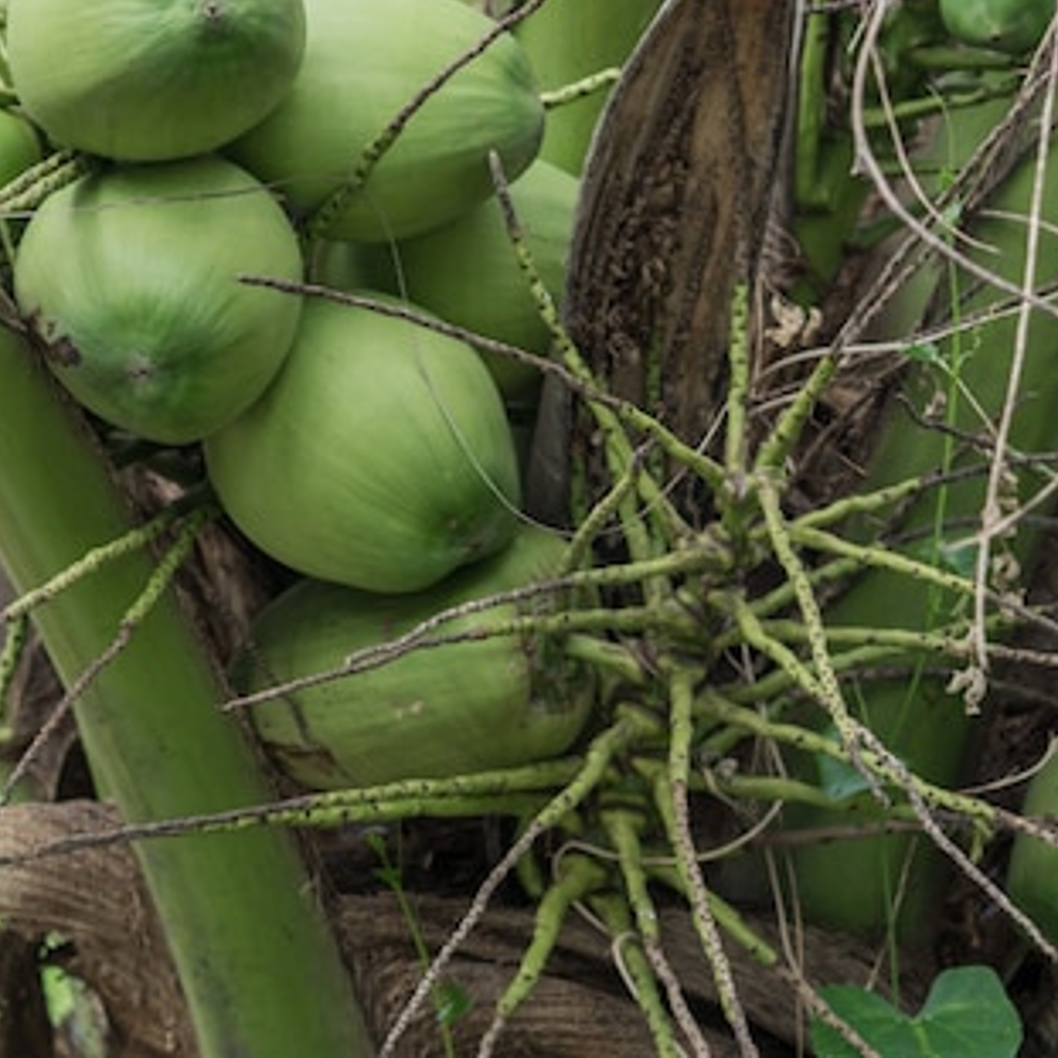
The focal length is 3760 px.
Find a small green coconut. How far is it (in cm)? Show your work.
Position in the image: (420, 685)
Endpoints: (250, 709), (580, 665)
Apparent size = sqrt((580 - 250)^2 + (709 - 665)^2) = 333 px
Actual size: about 19.2 cm
Depth = focal length * actual size / apparent size = 3760 * 19.2 / 333 = 216.8 cm
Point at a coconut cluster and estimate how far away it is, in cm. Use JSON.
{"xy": [229, 304], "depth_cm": 204.6}
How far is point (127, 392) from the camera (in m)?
2.076
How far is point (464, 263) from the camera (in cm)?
220.9
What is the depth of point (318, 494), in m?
2.107
